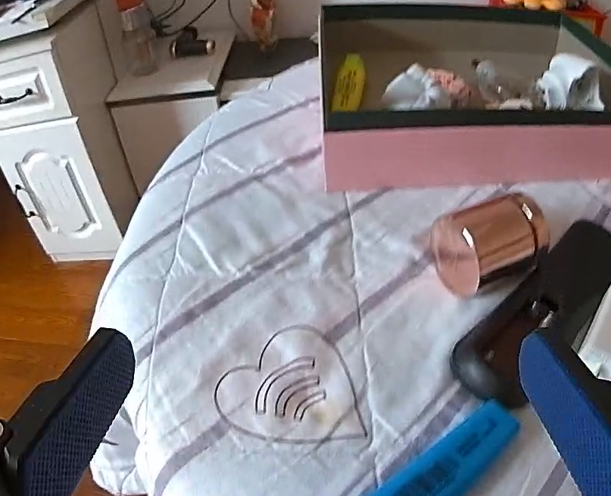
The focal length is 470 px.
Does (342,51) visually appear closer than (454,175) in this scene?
No

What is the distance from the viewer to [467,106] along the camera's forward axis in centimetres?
37.2

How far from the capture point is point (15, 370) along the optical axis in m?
1.022

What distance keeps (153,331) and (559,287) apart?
21.5 cm

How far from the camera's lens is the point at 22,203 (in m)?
1.104

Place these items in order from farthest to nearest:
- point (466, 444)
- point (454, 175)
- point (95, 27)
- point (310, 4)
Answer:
point (310, 4) > point (95, 27) > point (454, 175) > point (466, 444)

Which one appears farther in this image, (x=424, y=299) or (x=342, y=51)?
(x=342, y=51)

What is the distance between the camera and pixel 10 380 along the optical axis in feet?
3.284

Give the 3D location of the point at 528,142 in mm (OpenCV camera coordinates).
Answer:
(147, -67, 278)

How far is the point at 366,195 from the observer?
0.301 meters

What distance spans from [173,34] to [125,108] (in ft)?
1.120

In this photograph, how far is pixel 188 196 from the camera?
0.312m

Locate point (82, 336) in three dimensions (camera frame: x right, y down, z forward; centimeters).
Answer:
(-57.7, 24.2, 110.0)

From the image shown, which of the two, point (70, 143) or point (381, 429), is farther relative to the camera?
point (70, 143)

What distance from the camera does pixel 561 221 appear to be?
27.1 cm

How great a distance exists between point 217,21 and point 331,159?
1.206m

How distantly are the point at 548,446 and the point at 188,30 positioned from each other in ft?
4.465

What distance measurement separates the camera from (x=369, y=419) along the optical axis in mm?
195

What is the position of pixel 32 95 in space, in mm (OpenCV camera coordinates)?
(-616, -323, 876)

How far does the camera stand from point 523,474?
0.165 m

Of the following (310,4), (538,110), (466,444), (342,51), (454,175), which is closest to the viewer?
(466,444)

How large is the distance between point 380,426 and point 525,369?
0.102 meters

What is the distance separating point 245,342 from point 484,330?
116 mm
